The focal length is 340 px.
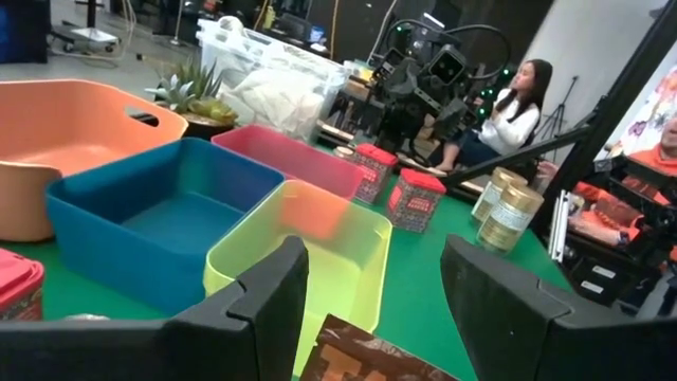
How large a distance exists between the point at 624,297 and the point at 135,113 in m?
1.121

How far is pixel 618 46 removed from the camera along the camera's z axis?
444.7 cm

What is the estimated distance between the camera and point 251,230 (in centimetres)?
32.3

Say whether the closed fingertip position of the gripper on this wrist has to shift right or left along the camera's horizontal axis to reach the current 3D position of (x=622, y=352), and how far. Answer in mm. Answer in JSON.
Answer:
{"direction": "right", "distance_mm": 27}

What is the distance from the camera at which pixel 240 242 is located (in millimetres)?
306

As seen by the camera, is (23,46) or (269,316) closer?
(269,316)

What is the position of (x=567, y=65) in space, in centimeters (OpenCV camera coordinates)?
(312.2, -179.1, 469.2)

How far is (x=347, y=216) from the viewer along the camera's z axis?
1.346 ft

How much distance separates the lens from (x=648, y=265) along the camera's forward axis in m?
0.815

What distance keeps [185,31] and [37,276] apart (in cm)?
570.2

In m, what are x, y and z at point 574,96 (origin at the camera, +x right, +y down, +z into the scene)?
(3.316, -1.391, 4.828)

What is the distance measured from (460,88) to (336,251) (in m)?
0.345

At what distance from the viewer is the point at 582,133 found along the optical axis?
29.75 inches

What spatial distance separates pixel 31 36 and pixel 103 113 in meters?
4.011

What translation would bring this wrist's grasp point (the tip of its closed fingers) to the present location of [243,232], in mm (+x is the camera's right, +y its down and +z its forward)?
(-98, 15, 197)

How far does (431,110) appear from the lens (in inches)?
22.39

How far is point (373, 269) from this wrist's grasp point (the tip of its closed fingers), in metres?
0.250

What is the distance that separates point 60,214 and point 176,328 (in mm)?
289

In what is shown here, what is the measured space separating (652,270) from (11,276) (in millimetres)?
1117

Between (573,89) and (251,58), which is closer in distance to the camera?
(251,58)

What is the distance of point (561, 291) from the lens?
0.068m

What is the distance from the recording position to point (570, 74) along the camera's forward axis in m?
4.729

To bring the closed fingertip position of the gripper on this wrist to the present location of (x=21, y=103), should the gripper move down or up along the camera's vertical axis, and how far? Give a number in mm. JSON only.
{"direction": "up", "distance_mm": 113}

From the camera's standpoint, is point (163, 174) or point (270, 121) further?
point (270, 121)

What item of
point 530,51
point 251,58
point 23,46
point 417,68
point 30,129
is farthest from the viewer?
point 530,51

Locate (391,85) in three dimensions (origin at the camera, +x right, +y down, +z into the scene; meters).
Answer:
(0.079, -0.173, 0.543)

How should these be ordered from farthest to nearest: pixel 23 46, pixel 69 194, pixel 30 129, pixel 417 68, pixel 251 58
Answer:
pixel 23 46 > pixel 251 58 > pixel 417 68 > pixel 30 129 > pixel 69 194
